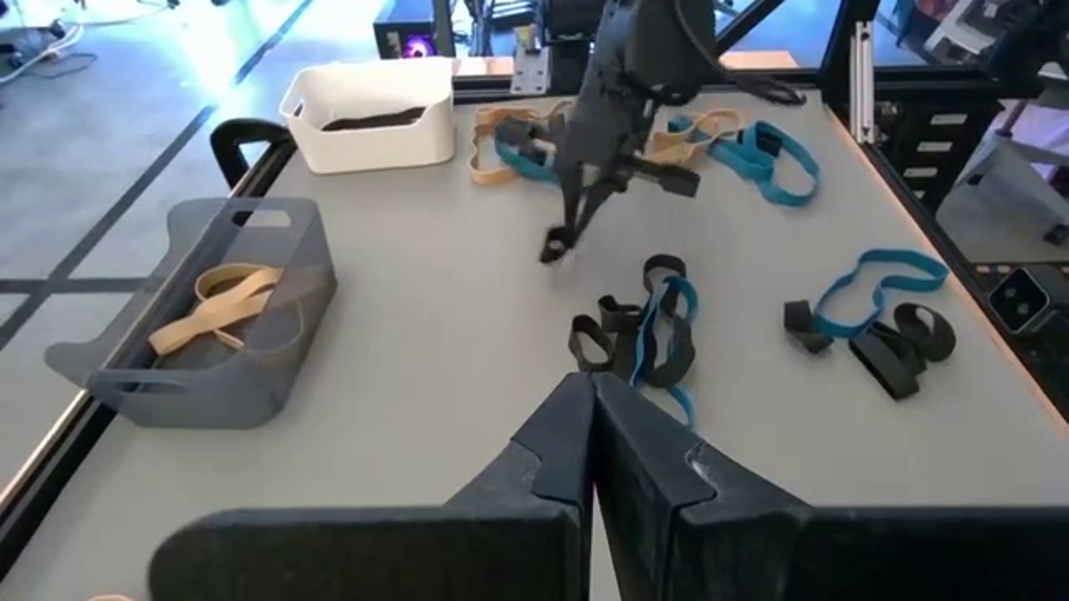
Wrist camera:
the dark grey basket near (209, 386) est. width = 214 mm
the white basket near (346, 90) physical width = 187 mm
